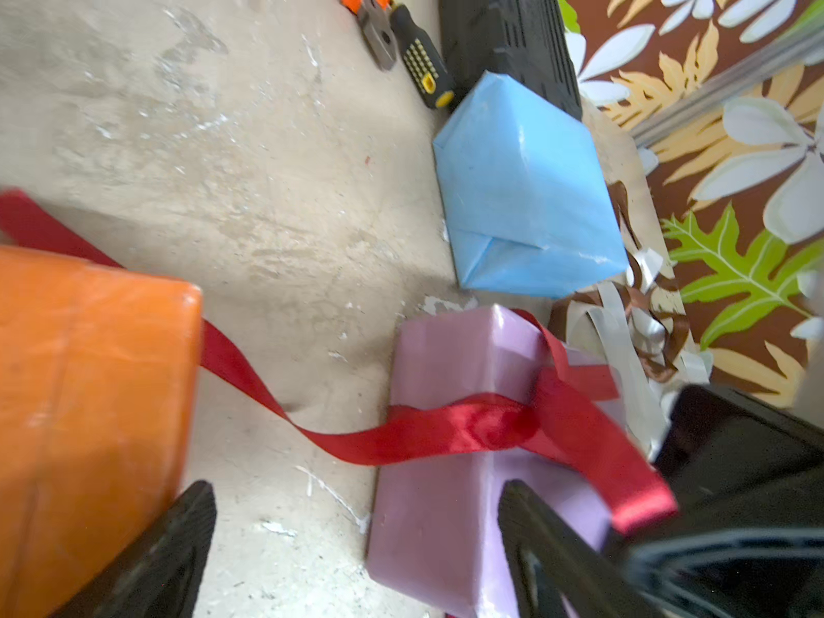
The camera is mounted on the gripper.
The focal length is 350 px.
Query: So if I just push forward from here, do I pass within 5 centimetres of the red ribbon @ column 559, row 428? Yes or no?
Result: No
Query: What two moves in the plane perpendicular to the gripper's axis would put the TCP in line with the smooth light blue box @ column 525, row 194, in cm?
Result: Right: 11.1 centimetres / up: 4.5 centimetres
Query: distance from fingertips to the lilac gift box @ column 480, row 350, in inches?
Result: 4.1 inches
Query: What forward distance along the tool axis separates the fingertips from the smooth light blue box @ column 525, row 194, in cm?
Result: 18.1 centimetres
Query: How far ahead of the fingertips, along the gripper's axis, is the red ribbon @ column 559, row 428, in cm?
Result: 4.4 centimetres
